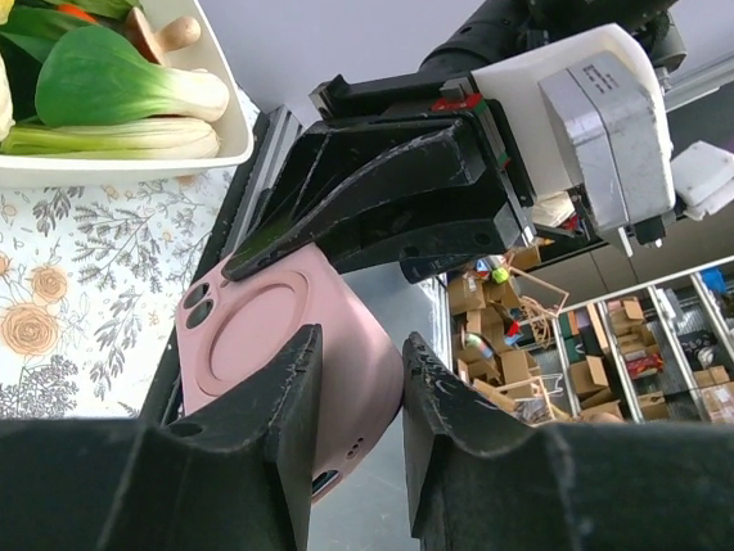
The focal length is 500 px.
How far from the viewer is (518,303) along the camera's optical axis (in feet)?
12.903

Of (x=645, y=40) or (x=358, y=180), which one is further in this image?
(x=645, y=40)

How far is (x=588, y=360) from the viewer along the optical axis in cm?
392.8

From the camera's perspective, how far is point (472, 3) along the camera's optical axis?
2.286 feet

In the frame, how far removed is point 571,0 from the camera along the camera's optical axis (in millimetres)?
198

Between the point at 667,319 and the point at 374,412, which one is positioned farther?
the point at 667,319

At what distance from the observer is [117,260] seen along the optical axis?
45.8 cm

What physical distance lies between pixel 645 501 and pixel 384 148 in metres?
0.188

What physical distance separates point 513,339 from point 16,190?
360.1cm

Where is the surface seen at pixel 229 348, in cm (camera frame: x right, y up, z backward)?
(-5.3, -2.8, -19.3)

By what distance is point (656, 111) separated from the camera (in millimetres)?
130

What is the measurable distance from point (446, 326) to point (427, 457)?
3.422ft

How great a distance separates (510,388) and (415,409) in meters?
3.618

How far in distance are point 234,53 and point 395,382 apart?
761 mm

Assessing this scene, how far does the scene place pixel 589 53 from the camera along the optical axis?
153 millimetres

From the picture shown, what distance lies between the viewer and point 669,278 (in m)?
4.025

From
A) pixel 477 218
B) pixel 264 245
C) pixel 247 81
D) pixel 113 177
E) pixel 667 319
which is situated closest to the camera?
pixel 477 218

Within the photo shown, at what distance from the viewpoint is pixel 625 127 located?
0.132m

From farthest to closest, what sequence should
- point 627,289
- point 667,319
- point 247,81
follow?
point 627,289, point 667,319, point 247,81

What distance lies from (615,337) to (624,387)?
450 mm

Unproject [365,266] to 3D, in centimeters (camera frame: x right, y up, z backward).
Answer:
(-0.1, 0.4, -22.3)

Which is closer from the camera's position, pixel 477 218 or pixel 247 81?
pixel 477 218

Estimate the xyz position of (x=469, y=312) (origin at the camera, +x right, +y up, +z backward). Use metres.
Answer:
(0.735, -0.267, -3.589)
